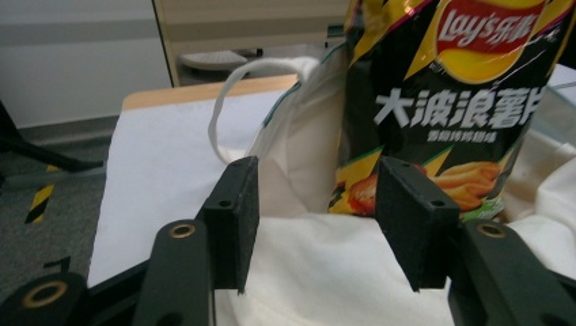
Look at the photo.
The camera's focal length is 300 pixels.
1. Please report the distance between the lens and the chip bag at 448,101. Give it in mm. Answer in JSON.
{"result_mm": 179}
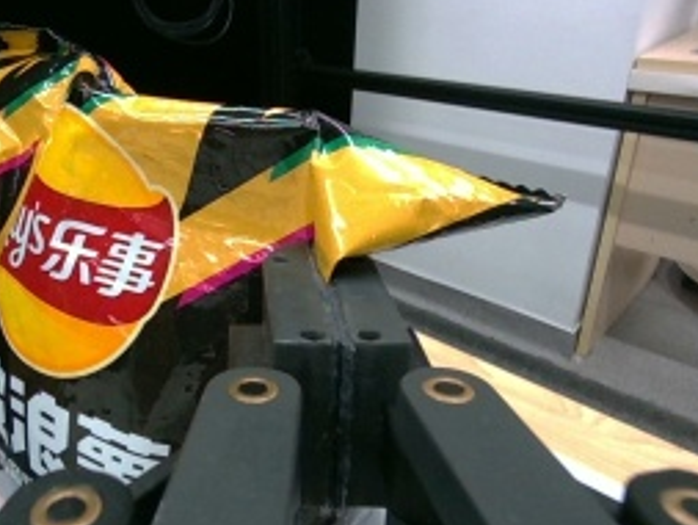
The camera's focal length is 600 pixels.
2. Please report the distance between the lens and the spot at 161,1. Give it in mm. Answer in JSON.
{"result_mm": 1333}
